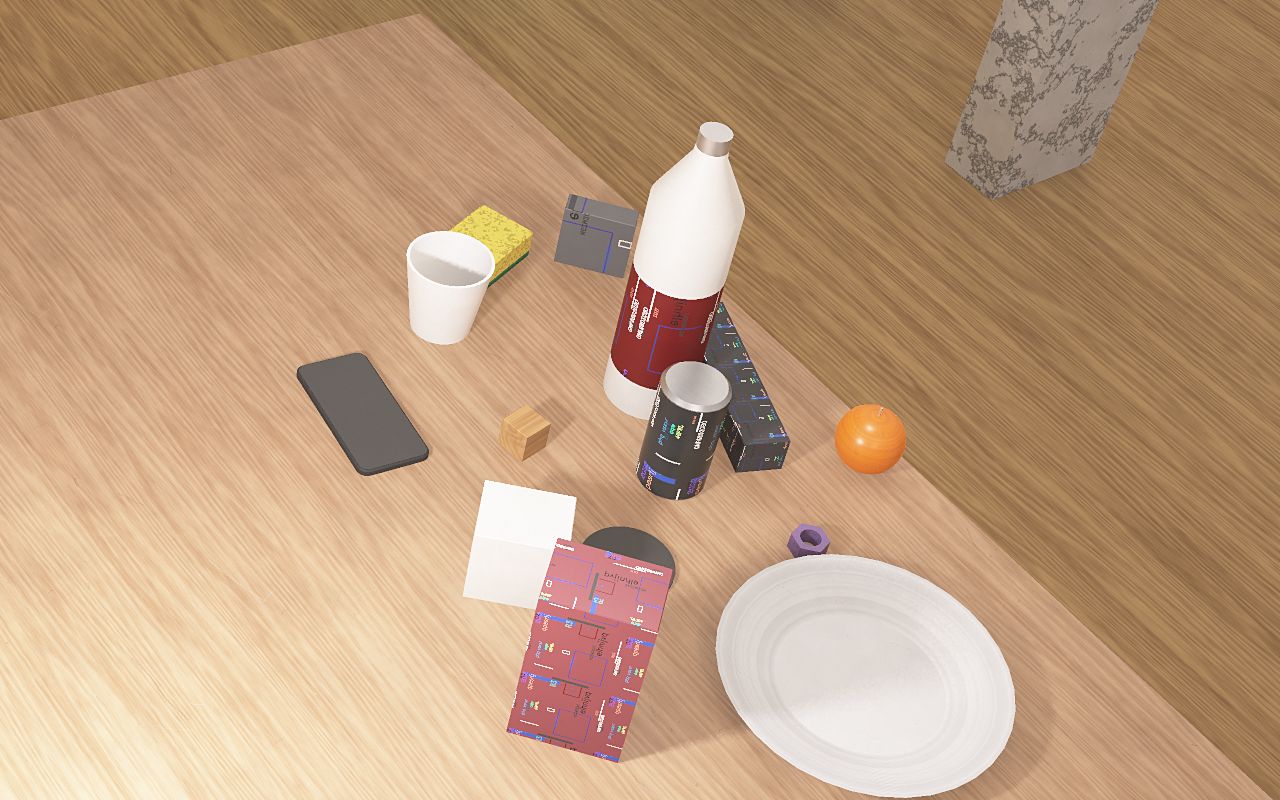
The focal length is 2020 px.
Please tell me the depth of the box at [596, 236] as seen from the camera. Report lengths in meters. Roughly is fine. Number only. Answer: 2.1
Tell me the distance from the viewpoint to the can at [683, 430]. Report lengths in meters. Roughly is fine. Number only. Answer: 1.8
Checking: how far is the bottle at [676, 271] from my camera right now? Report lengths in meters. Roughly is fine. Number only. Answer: 1.8
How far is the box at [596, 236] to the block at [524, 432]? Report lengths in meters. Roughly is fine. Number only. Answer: 0.3
